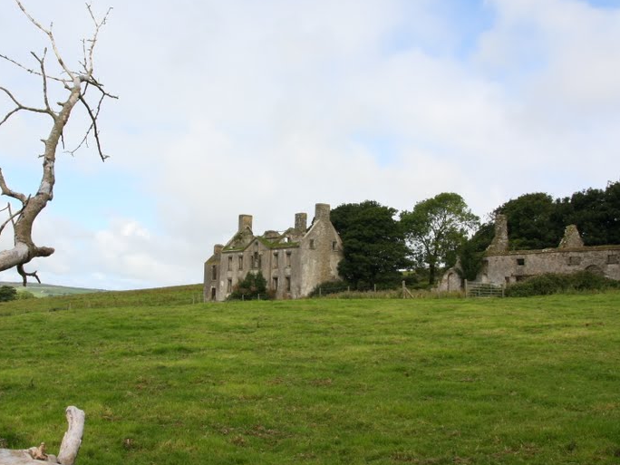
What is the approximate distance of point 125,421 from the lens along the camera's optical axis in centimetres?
1391

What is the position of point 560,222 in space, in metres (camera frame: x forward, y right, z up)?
(75.85, 28.51, 1.11)

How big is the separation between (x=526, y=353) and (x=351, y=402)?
8.45 meters

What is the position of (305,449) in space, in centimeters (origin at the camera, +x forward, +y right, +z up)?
(1207, -8, -404)

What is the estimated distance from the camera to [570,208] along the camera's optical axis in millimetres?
75109

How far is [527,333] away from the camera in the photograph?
2602 cm

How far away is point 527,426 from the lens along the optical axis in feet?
43.2

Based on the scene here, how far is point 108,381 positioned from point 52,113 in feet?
39.8

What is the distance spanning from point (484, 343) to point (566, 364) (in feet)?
15.5

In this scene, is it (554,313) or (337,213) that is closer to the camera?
(554,313)

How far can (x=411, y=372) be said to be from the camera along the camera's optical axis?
1918 cm

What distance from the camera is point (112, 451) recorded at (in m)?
11.7

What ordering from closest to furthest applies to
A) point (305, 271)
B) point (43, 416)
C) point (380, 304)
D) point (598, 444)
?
point (598, 444), point (43, 416), point (380, 304), point (305, 271)

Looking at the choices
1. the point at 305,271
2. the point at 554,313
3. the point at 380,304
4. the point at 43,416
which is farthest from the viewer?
the point at 305,271

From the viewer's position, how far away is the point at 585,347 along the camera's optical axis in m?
22.1

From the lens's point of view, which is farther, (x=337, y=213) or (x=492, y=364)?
(x=337, y=213)

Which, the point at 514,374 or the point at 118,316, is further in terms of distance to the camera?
the point at 118,316

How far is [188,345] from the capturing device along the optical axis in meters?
24.2

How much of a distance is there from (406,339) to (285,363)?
6491 mm

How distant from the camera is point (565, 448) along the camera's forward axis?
11.8 m

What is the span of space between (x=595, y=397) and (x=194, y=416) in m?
9.36

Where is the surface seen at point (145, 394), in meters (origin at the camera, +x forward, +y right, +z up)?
(16.57, -4.27, -4.21)

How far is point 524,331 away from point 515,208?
2196 inches
